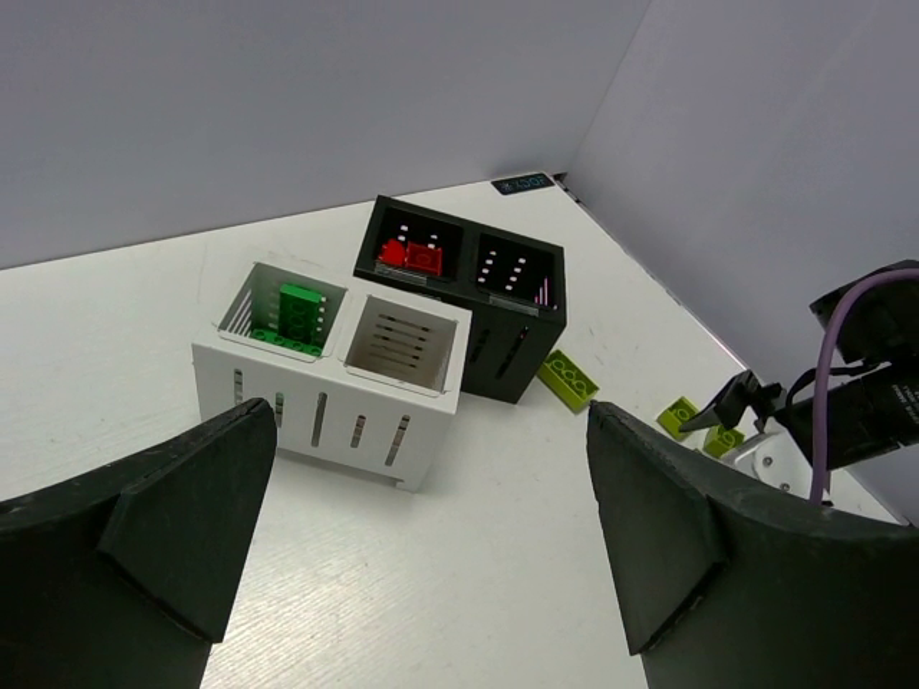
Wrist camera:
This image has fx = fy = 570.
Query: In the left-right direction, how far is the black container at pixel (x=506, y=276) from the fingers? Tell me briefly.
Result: Something like 6 centimeters to the right.
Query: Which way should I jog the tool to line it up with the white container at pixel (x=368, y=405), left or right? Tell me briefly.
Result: Left, judging by the image.
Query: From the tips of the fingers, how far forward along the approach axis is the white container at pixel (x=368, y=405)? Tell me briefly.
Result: About 14 centimeters, forward only.
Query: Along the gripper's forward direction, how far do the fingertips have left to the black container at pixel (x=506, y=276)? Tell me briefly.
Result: About 34 centimeters, forward only.
